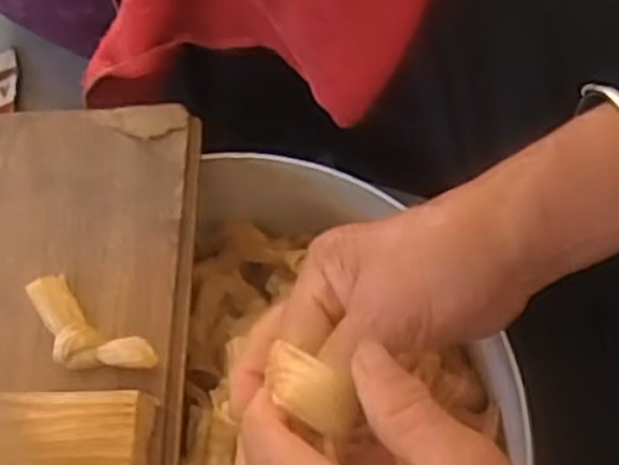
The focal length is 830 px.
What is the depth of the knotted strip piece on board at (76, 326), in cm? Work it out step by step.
Edges: (29, 282), (144, 371)
Physical span ≈ 6.6 cm
Span in pixels = sqrt((144 - 29)^2 + (371 - 282)^2) = 145 px
Depth = focal length * physical span / span in pixels = 830 * 6.6 / 145 = 37.8 cm
